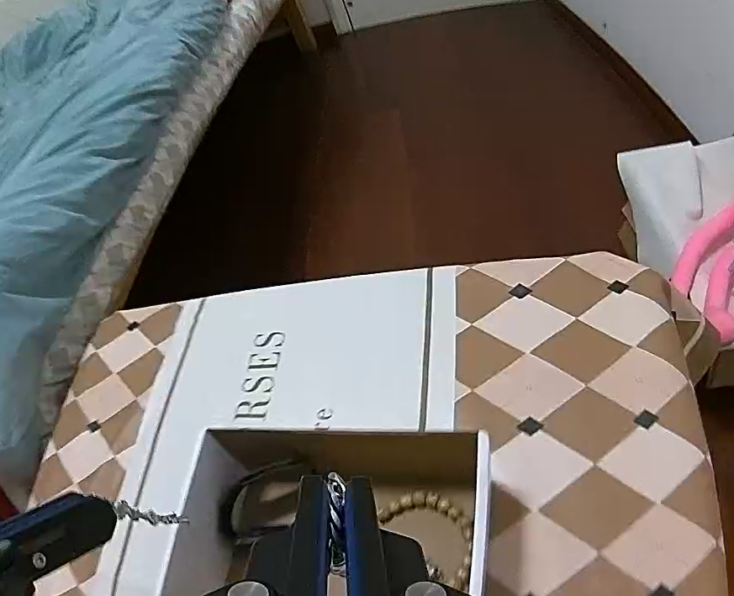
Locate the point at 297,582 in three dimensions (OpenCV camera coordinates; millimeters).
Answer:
(-11, 46, 75)

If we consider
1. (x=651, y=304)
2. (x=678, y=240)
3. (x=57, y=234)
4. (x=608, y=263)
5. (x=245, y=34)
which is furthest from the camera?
(x=245, y=34)

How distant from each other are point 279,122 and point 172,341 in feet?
4.74

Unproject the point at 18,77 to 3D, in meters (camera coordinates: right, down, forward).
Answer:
(-1.260, -0.871, 1.488)

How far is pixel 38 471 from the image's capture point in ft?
1.51

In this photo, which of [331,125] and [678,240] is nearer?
[678,240]

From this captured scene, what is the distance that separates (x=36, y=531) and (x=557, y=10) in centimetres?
235.3

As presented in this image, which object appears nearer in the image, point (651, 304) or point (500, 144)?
point (651, 304)

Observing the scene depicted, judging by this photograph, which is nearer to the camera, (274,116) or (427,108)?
(427,108)

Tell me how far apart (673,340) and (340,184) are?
1142mm

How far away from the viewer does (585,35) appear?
1.64 meters

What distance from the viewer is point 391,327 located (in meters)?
0.42

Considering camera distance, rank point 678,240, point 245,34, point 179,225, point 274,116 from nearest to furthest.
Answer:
point 678,240 → point 245,34 → point 179,225 → point 274,116

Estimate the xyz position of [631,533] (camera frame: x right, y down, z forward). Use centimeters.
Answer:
(16.8, 14.0, 26.8)

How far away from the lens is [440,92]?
1.62 meters

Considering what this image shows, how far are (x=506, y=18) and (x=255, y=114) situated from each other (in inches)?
45.64

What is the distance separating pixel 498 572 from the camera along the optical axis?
276 millimetres

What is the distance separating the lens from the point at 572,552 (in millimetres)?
272

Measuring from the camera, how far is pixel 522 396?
1.156 feet

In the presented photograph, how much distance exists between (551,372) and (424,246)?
816 mm

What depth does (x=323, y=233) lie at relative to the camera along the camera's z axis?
1.27 metres

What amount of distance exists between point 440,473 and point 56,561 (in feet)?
0.78

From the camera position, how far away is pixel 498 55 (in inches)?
67.81
